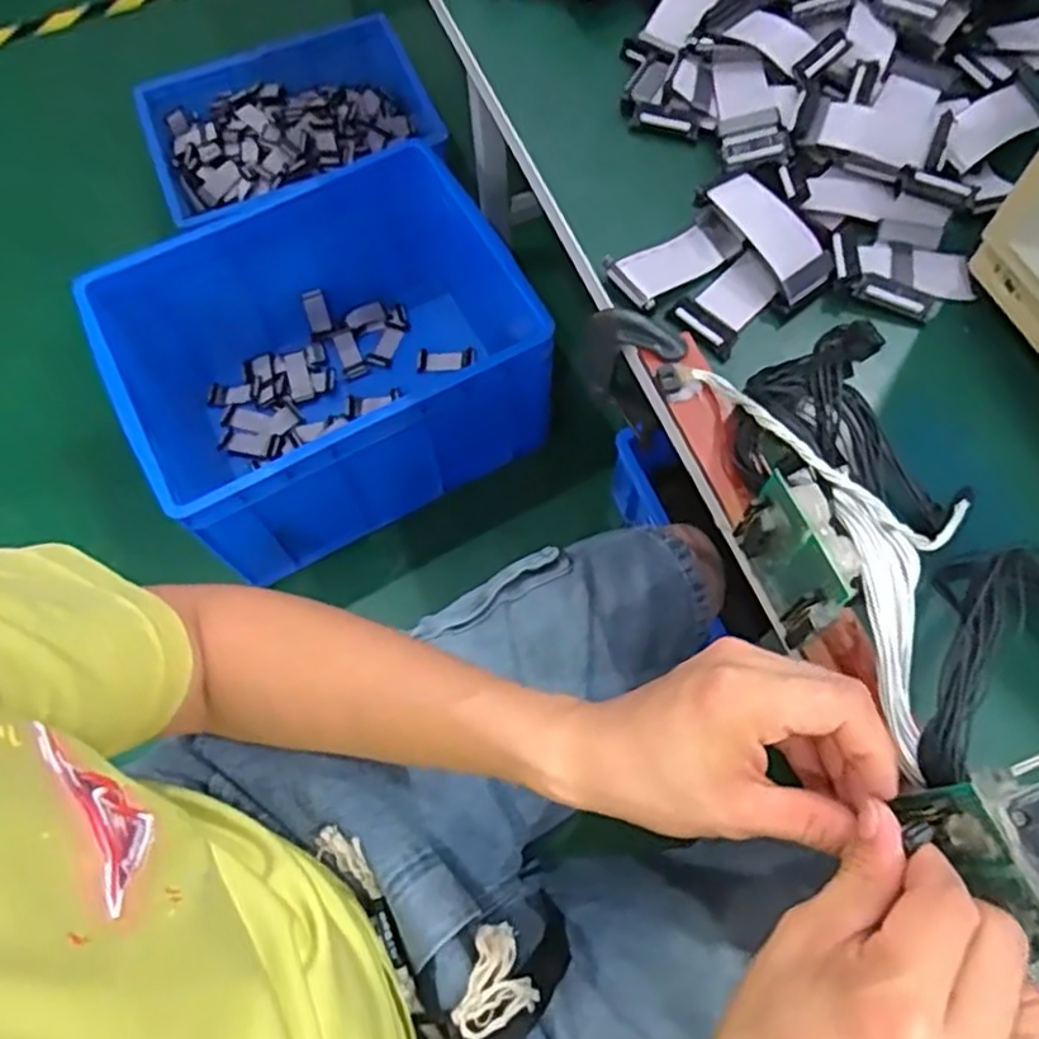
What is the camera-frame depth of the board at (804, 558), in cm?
36.3
